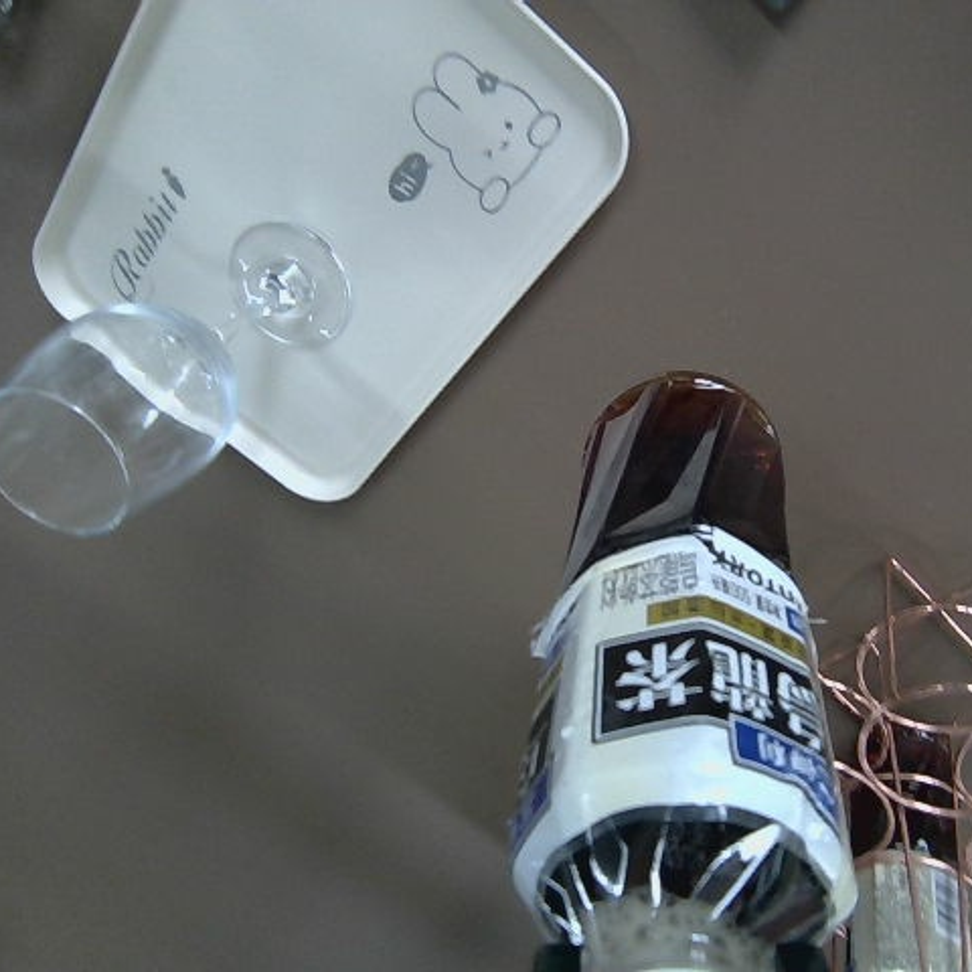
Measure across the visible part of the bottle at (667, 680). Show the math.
Actual size ≈ 6.0 cm
Edges: (537, 702), (815, 656)
Apparent size = √((815 − 537)² + (702 − 656)²) = 282 px
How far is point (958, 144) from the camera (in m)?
0.417
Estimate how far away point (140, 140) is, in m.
0.487
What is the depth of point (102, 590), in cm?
67.0
